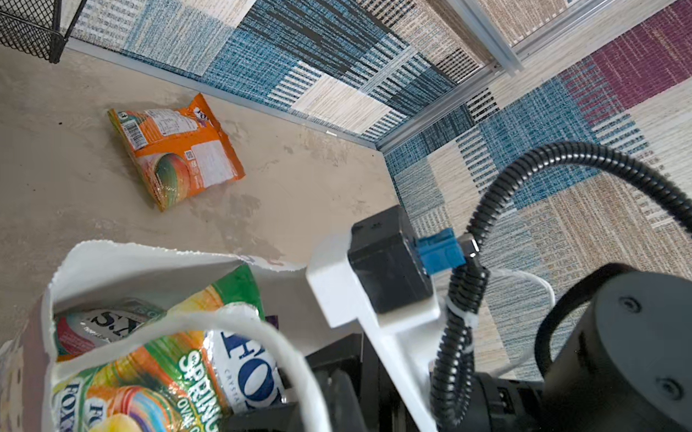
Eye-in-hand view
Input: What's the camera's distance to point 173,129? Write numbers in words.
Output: Forty-eight centimetres.
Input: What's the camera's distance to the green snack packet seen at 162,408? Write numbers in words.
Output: Nineteen centimetres.
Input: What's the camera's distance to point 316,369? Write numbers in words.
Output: Twenty-one centimetres.
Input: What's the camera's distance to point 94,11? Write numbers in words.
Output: Forty-six centimetres.
